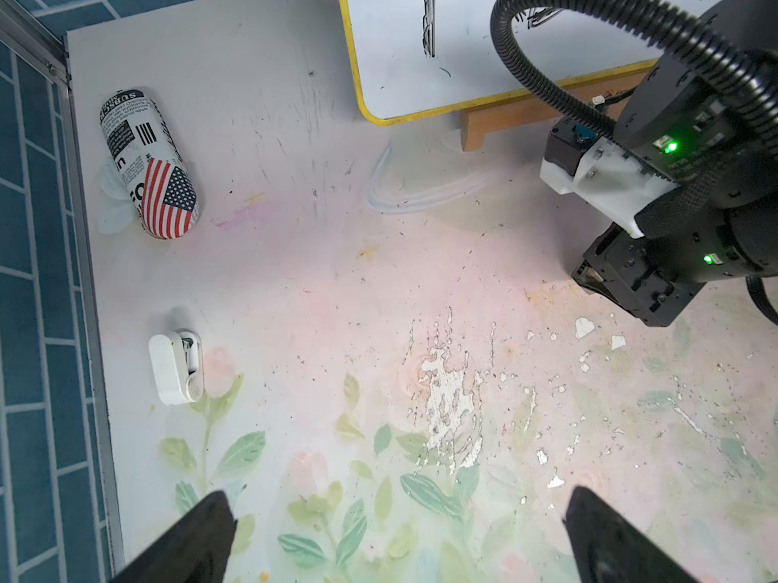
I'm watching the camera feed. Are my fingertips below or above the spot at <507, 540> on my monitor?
Above
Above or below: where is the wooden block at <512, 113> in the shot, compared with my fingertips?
Above
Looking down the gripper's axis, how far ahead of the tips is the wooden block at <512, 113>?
~29.5 centimetres
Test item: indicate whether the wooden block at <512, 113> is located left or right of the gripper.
Right
